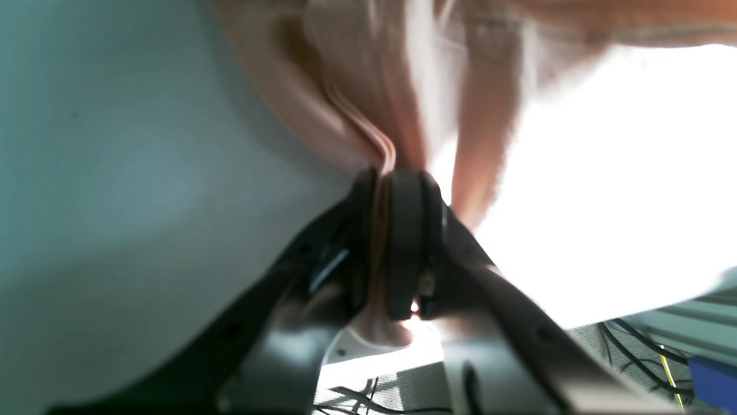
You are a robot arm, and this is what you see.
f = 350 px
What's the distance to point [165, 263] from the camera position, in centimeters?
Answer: 13.4
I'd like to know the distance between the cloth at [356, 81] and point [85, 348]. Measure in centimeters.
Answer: 14.2
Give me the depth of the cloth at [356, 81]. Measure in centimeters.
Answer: 12.6
